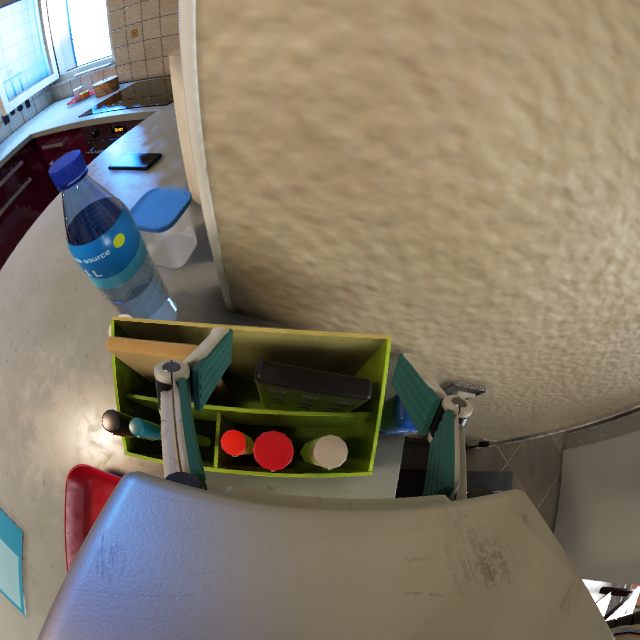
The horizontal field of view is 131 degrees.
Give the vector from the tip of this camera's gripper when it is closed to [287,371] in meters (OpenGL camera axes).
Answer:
(-0.024, -0.013, -0.053)

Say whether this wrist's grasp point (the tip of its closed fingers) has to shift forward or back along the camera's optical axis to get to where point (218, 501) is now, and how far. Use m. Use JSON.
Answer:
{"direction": "back", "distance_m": 0.129}

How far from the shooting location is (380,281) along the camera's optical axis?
0.278 m

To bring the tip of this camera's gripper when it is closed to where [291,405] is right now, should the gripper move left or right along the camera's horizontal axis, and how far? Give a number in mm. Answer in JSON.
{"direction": "left", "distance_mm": 28}

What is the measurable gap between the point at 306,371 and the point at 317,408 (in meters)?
0.077

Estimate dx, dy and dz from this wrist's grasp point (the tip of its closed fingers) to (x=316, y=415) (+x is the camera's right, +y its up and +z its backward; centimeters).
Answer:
(-0.1, -5.8, -7.2)

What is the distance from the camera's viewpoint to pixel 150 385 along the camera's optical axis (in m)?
0.278

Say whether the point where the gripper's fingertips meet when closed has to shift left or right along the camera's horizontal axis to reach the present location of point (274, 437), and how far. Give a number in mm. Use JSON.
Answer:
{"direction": "left", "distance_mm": 33}

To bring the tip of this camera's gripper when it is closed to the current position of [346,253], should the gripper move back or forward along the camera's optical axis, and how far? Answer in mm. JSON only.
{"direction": "forward", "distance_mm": 83}

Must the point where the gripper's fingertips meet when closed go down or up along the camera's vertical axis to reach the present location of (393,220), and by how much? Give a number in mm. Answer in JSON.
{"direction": "up", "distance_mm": 108}

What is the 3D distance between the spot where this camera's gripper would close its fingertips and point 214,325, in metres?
0.097

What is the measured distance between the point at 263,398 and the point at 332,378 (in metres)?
0.093

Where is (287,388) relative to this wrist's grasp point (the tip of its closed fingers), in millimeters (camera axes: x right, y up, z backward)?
(-24, -27, -52)

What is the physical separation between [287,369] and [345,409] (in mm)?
85

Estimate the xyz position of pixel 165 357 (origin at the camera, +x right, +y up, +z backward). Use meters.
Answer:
(-0.115, -0.028, -0.185)

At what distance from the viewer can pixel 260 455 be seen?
0.193m

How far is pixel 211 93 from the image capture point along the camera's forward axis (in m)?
0.134

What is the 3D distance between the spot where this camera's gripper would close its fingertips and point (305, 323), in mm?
223

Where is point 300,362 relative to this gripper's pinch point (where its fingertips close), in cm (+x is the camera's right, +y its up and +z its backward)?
(-1.8, -1.5, -11.5)

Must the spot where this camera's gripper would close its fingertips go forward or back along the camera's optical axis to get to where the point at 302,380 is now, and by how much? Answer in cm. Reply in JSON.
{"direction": "forward", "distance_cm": 5.1}
